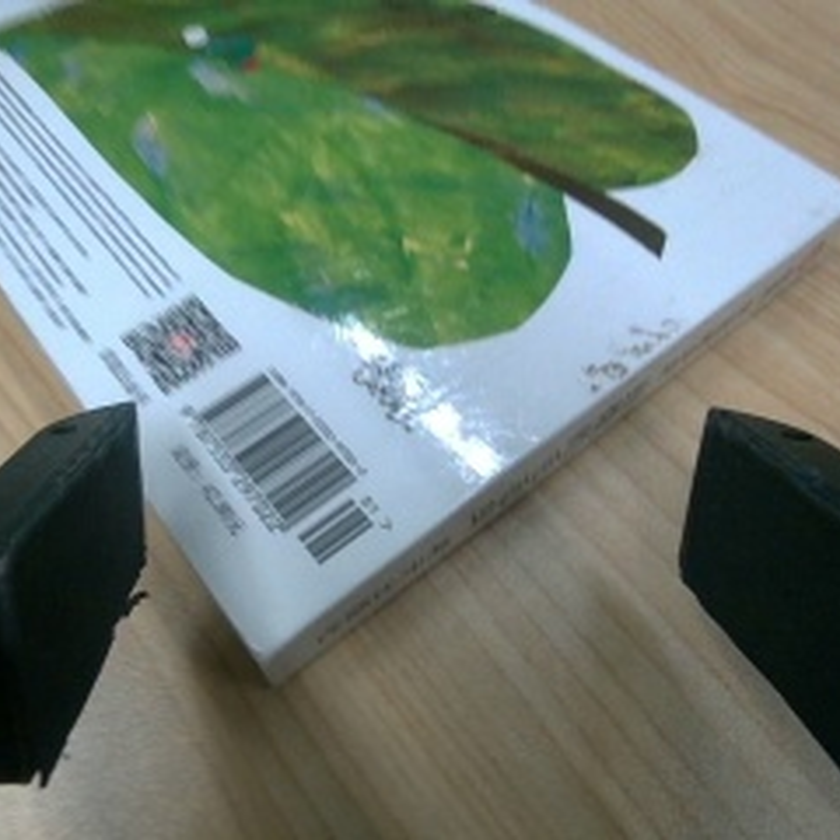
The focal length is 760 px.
I'm curious how wide the barcode at pixel (x=274, y=446) is. In cm, please.
Answer: 1.2 cm
